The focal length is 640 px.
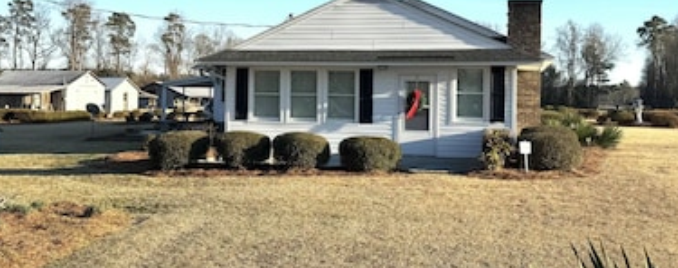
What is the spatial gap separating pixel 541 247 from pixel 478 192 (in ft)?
12.1

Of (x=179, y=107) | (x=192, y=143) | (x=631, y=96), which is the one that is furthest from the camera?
(x=631, y=96)

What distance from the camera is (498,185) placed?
1164cm

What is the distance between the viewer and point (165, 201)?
9.91 meters

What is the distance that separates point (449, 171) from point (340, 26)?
17.7ft

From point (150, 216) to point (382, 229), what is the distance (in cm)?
322

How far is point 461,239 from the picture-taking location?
746cm

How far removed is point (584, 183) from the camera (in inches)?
468

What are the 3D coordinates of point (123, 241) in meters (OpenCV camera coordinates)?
(-2.43, 1.21, 7.17)

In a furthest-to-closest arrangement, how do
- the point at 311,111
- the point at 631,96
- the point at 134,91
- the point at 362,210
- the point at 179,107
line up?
the point at 631,96 → the point at 134,91 → the point at 179,107 → the point at 311,111 → the point at 362,210

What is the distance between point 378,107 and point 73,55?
59.8 m

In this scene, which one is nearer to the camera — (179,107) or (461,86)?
(461,86)

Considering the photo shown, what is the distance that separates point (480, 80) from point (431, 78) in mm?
1150

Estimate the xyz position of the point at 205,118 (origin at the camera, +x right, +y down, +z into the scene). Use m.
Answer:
(-6.00, -0.70, 28.37)

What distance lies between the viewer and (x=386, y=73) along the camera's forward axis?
610 inches

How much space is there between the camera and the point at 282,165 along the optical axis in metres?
13.6

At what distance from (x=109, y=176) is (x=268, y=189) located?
3780 millimetres

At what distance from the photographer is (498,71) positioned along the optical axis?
592 inches

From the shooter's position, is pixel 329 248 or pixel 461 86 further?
pixel 461 86

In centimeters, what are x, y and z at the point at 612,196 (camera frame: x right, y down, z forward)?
(446, 101, 1060)

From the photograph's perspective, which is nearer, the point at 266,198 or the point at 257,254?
the point at 257,254

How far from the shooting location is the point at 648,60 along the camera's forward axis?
69370 mm

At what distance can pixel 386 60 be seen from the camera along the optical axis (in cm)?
1513
